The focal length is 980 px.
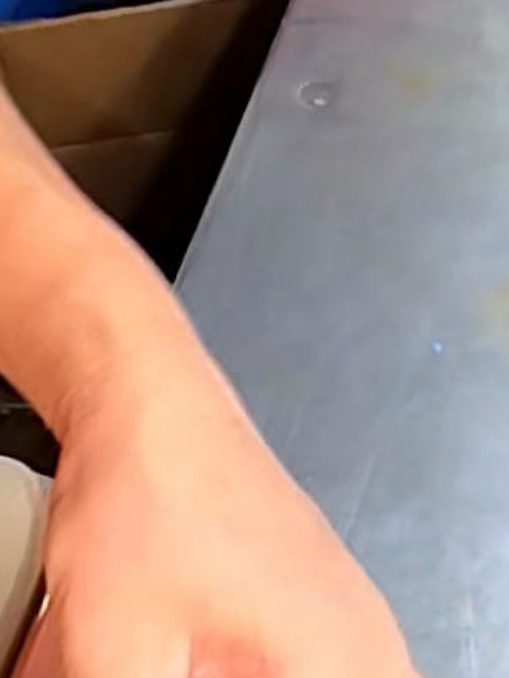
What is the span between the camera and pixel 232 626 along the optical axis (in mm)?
196

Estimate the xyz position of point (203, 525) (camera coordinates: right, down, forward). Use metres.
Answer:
(-0.010, 0.036, 0.199)

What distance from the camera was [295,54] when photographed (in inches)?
18.30

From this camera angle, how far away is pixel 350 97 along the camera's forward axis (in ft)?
1.480

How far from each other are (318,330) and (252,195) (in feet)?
0.240

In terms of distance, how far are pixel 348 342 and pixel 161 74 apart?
0.516 m

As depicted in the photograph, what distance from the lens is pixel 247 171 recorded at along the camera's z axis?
17.11 inches

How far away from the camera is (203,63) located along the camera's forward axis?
824mm

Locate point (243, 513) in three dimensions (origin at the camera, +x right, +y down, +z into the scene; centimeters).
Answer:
(-0.2, 3.4, 20.4)

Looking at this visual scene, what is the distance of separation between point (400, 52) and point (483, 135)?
0.067m

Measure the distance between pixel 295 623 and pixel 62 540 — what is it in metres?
0.050

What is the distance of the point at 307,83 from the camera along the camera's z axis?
1.494 ft

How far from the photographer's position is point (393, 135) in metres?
0.434

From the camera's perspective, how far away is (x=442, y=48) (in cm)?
45.6

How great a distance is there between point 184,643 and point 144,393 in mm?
50

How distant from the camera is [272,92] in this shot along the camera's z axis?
0.454 metres

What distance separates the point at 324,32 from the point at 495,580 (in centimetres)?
27.0

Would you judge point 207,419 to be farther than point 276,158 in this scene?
No

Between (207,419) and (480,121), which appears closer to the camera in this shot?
(207,419)

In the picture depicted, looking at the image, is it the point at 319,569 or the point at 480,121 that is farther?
the point at 480,121

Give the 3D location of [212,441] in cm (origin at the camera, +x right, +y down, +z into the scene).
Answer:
(-0.9, 2.1, 21.2)
